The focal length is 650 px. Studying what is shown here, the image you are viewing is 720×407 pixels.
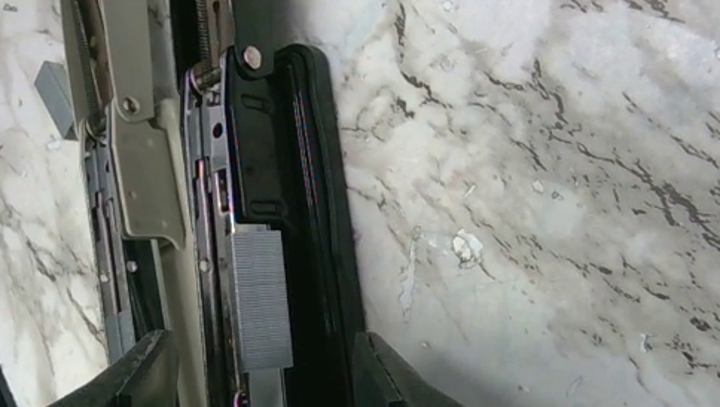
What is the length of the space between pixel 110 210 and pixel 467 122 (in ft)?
0.36

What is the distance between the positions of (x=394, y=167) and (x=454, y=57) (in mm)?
30

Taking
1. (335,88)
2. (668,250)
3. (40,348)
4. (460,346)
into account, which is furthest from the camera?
(40,348)

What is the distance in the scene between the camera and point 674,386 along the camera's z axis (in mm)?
128

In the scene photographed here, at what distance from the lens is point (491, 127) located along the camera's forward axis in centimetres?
15.2

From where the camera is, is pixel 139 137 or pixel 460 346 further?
pixel 139 137

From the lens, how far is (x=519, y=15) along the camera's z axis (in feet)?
0.49

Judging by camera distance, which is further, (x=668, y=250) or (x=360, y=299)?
(x=360, y=299)

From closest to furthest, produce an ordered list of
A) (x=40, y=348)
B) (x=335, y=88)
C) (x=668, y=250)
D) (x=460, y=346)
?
1. (x=668, y=250)
2. (x=460, y=346)
3. (x=335, y=88)
4. (x=40, y=348)

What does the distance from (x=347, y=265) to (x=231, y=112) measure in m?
0.05

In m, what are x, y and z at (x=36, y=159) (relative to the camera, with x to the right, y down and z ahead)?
(-0.144, -0.020, 0.276)

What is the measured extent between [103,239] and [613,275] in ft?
0.49

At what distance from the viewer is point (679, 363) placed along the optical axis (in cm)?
12.7

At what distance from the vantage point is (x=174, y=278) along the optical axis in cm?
19.3

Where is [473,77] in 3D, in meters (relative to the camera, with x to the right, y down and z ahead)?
(0.026, -0.029, 0.156)

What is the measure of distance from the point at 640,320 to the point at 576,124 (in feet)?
0.14

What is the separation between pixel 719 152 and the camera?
0.415ft

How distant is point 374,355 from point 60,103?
191 millimetres

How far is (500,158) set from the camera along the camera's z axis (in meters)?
0.15

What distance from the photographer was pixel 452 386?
15.4cm

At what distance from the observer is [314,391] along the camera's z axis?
16.0cm

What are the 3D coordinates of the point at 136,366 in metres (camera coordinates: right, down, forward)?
(-0.040, 0.029, 0.111)

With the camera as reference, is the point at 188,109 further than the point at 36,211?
No
